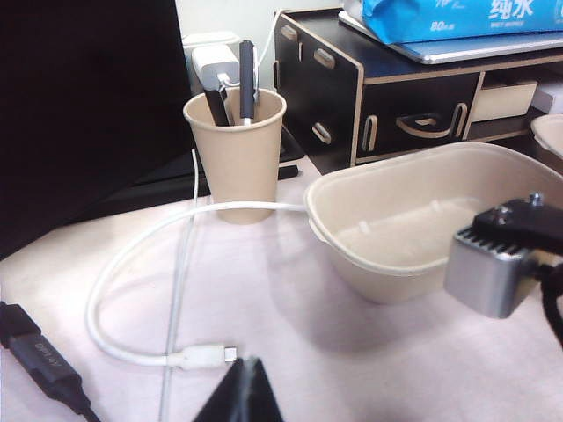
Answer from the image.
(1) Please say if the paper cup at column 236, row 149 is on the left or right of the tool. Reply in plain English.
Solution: In the photo, the paper cup at column 236, row 149 is found to the left of the gripper.
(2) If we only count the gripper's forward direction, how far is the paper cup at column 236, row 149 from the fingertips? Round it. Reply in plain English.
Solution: The remaining forward travel before the fingers are even with the paper cup at column 236, row 149 is 8 in.
